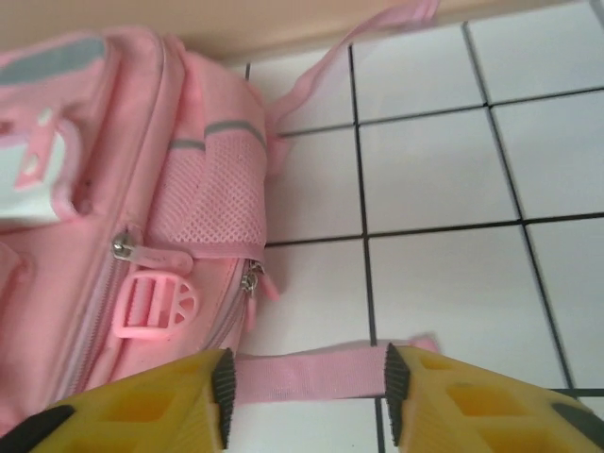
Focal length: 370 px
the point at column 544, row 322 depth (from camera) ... 20.9 centimeters
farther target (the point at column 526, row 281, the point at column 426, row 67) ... The point at column 426, row 67
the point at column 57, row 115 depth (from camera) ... 22.2 centimeters
